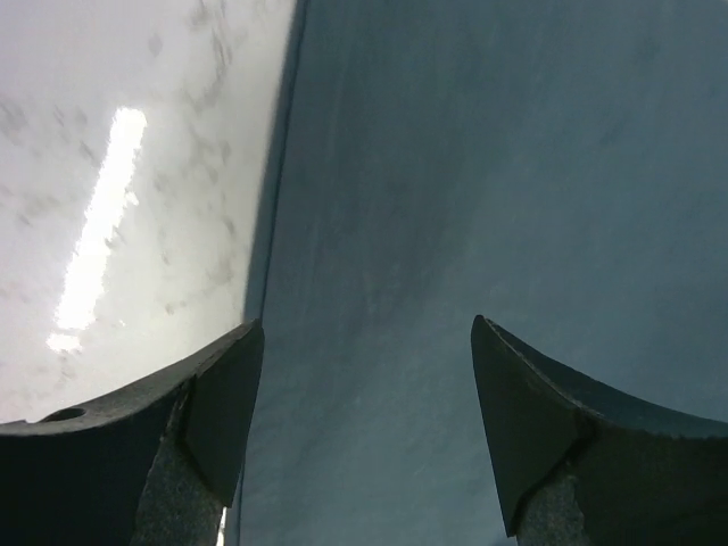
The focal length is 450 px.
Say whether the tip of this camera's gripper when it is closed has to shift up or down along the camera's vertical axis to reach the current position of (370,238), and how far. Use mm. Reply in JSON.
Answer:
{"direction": "up", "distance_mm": 38}

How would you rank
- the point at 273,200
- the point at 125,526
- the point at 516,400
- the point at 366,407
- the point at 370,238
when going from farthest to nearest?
1. the point at 366,407
2. the point at 370,238
3. the point at 273,200
4. the point at 516,400
5. the point at 125,526

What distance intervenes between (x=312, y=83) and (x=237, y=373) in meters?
0.15

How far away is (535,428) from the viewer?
9.1cm

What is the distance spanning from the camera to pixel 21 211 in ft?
0.61

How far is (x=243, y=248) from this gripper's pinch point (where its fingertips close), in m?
0.10

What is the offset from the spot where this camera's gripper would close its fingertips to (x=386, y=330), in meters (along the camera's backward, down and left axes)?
(-0.113, 0.014, -0.011)

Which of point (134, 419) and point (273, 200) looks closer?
point (134, 419)

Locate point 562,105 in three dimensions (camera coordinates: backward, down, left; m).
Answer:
(-0.256, -0.098, -0.111)

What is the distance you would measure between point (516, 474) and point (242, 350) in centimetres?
7.8

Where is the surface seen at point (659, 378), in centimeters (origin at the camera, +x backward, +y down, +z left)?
(-36.0, 8.4, -23.6)

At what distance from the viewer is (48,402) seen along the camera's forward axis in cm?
21.0

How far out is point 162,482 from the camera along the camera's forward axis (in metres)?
0.08

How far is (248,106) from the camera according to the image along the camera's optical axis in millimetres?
204

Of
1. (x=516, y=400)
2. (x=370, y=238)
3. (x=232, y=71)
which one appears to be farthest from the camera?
(x=370, y=238)

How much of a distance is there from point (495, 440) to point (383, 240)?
14.2 cm

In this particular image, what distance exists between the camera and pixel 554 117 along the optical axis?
257 millimetres

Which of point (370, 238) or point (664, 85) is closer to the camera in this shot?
point (370, 238)

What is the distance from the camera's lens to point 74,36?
0.17 meters

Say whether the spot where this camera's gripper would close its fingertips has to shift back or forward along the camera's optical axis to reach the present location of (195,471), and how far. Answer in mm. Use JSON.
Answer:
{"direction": "back", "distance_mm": 57}

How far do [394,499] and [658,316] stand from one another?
0.24m

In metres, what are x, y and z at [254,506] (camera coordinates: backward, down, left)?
(-0.266, 0.140, 0.070)

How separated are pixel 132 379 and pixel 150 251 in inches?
2.61

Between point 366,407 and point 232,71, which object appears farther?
point 366,407

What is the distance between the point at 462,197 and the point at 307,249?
0.303 feet

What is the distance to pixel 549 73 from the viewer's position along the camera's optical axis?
0.25 meters

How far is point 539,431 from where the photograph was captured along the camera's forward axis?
8.9 cm
